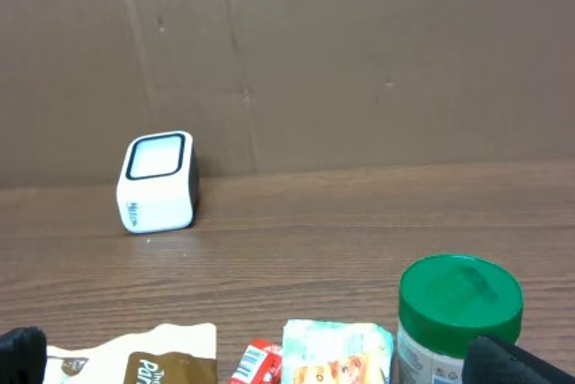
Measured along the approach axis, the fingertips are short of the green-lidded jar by 13.1 cm.
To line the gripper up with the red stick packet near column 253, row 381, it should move 0.4 cm left and 17.7 cm down.
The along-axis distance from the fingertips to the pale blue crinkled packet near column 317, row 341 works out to 16.5 cm.
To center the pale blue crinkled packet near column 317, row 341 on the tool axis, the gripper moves 4.1 cm right and 15.2 cm down.
